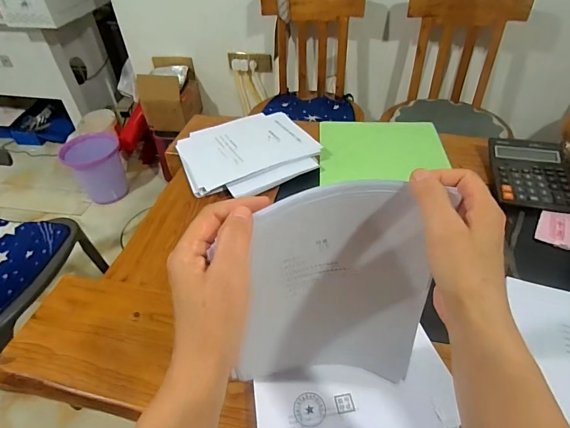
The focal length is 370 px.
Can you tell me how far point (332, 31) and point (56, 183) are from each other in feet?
5.774

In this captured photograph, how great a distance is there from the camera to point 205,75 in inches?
75.83

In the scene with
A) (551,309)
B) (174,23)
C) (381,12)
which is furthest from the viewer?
(174,23)

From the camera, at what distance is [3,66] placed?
2.105 metres

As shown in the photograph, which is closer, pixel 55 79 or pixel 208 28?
pixel 208 28

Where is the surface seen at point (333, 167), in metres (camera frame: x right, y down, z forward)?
(0.118, -0.112, 0.888)

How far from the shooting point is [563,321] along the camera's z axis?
1.733 ft

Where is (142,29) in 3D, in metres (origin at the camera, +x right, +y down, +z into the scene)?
(-0.691, -0.895, 1.788)

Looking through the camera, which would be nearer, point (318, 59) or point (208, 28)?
point (318, 59)

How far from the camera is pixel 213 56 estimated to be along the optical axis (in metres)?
1.863

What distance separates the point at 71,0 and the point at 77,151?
70.2 cm

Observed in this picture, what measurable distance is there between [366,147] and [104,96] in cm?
212.1

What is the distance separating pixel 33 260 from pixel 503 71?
195.2 cm

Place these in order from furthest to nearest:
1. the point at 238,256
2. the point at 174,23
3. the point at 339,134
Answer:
the point at 174,23
the point at 339,134
the point at 238,256

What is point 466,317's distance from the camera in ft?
0.812

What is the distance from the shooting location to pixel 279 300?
38.2 centimetres

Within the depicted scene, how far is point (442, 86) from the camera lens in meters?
1.611

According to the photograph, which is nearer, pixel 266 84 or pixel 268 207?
pixel 268 207

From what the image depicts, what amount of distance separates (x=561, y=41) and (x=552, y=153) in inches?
41.57

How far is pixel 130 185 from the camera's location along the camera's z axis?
2.174 meters

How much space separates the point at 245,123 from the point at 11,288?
762 mm

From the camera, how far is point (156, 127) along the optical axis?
1.778 meters

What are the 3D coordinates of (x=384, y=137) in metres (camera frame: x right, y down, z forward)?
(0.258, -0.199, 0.956)
